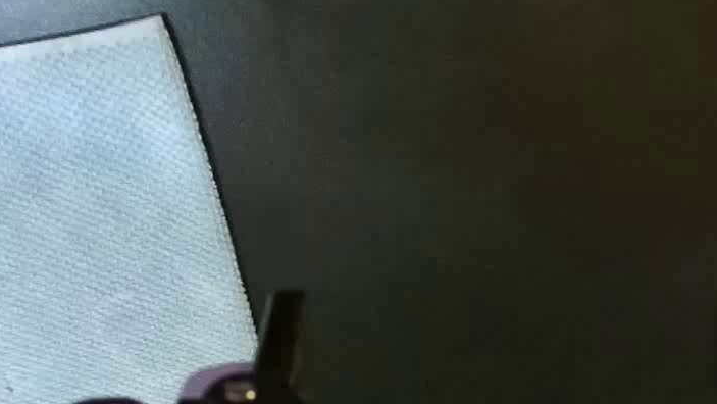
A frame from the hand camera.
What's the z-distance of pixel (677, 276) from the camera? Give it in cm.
53.3 cm
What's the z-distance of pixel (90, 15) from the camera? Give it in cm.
40.0 cm
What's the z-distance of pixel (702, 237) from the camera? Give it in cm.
52.5 cm
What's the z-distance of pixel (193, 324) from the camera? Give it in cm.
46.4 cm
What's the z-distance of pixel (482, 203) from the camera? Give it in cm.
48.2 cm
